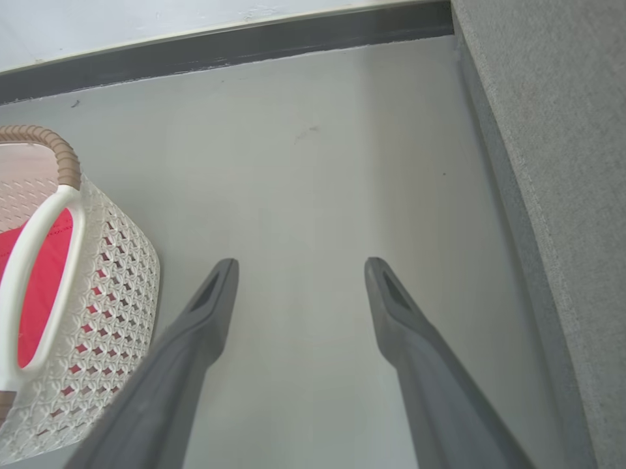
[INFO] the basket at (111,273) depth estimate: 8.8 inches.
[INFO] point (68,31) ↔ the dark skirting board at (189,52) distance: 6.0 inches.
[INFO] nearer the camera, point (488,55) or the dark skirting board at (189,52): Point (488,55).
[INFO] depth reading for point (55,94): 18.9 inches.
